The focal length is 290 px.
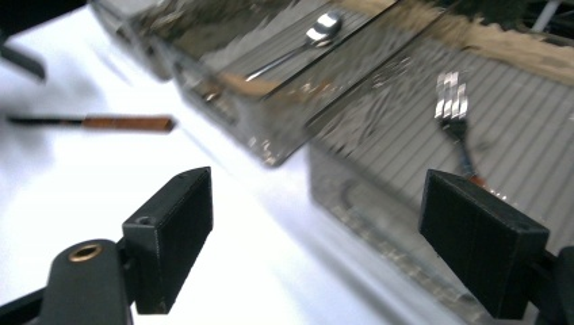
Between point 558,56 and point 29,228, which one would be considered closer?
point 29,228

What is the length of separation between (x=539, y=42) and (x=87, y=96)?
18.53 inches

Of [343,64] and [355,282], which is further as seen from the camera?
[343,64]

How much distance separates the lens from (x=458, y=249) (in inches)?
3.13

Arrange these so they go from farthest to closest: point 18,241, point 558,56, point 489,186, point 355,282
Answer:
1. point 558,56
2. point 18,241
3. point 489,186
4. point 355,282

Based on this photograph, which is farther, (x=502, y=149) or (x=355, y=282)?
(x=502, y=149)

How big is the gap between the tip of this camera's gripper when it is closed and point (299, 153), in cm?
14.1

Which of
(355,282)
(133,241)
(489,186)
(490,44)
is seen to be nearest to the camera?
(133,241)

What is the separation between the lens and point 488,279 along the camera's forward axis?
6.9 centimetres

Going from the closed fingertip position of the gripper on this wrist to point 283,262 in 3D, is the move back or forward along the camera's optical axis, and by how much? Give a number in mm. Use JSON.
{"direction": "forward", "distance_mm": 88}

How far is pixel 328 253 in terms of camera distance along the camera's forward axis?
20.0 centimetres

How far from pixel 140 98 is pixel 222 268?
22.2 centimetres

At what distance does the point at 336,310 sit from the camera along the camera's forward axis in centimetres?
17.9

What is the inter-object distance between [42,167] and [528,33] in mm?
478

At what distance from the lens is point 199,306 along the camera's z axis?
0.190 meters

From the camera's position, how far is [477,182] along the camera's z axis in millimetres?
215

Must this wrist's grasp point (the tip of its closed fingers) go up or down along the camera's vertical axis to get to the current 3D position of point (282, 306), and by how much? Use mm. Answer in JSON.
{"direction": "down", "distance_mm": 82}

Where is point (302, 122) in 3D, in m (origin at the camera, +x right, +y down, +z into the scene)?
(0.013, -0.033, 0.237)

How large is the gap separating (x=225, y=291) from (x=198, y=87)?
0.168m

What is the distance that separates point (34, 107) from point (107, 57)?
10.4 centimetres

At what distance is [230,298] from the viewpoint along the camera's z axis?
0.626 feet

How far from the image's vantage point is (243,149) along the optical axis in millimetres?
262

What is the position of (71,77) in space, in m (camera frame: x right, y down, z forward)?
(-0.269, -0.107, 0.365)

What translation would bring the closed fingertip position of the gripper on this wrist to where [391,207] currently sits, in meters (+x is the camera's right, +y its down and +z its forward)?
(0.045, 0.014, 0.036)

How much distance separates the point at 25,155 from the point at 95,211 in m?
0.125

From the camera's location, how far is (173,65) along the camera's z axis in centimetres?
25.9

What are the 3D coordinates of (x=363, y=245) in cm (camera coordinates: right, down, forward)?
(5.3, 5.6, 20.1)
